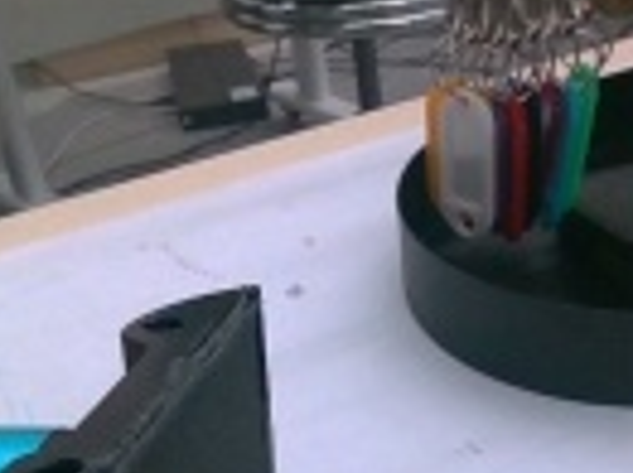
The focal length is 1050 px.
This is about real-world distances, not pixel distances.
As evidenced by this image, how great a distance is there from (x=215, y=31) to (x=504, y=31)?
88.50 inches

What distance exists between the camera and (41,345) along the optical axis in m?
0.344

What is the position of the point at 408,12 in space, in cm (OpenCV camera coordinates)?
(10.3, -23.9, 115.8)

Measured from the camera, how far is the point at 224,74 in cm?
236.9

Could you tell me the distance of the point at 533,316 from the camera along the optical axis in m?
0.270

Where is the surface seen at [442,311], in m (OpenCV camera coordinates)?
(0.036, 0.022, 0.300)

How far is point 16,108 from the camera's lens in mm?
1822

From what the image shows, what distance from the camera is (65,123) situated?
94.28 inches

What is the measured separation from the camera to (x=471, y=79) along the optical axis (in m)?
0.316

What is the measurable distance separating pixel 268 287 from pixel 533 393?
0.354ft

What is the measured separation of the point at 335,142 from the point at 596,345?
22.7 centimetres

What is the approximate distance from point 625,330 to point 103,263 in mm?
199

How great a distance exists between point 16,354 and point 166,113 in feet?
6.773

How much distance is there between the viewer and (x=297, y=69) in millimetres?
2109

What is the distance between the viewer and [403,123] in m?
0.492

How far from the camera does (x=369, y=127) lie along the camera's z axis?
486 mm

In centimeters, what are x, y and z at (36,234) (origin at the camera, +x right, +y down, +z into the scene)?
(-10.1, 0.1, 41.7)

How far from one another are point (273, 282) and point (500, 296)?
0.337 ft
